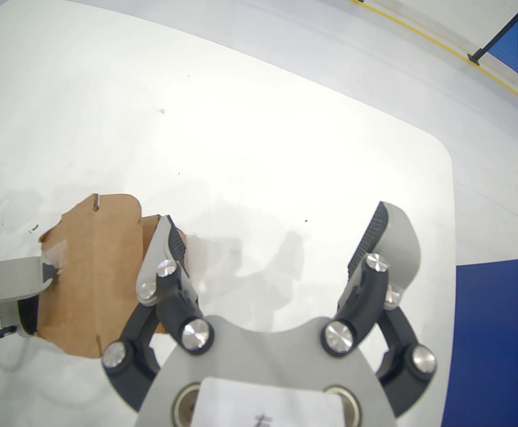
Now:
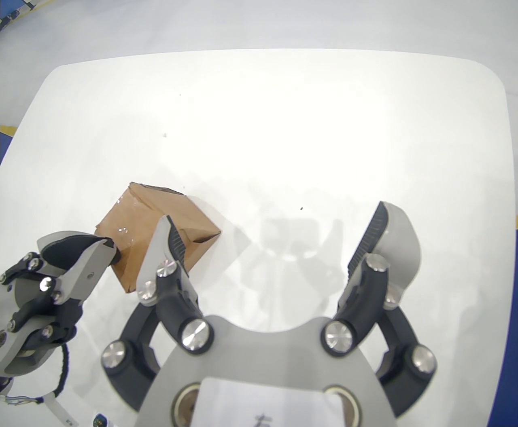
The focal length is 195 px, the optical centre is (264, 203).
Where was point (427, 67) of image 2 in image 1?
[400, 130]
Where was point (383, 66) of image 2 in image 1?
[371, 120]
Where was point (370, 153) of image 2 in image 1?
[360, 185]
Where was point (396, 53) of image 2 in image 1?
[381, 113]
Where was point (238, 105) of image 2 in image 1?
[249, 110]
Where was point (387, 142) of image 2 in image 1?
[372, 180]
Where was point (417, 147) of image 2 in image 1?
[392, 189]
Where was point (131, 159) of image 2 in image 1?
[105, 126]
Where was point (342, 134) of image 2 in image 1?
[340, 164]
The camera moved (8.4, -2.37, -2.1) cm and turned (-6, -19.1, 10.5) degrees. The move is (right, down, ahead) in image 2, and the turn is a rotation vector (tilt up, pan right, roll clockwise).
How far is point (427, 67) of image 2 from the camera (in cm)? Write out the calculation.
In image 1: (400, 130)
Lens distortion: too large to triangulate
Estimated depth: about 25.0 cm
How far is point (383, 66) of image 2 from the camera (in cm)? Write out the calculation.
In image 1: (371, 120)
Lens distortion: too large to triangulate
Estimated depth: about 26.4 cm
